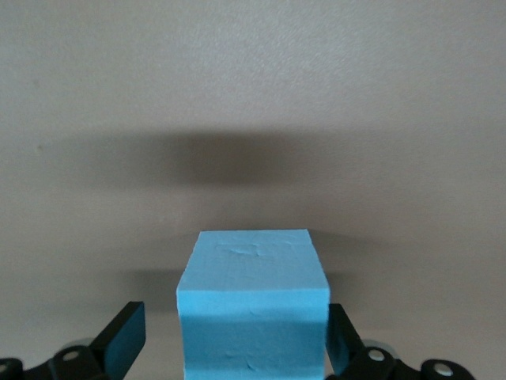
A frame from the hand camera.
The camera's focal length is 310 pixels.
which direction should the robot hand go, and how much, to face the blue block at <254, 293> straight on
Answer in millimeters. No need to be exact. Right 10 mm, then up 30 mm
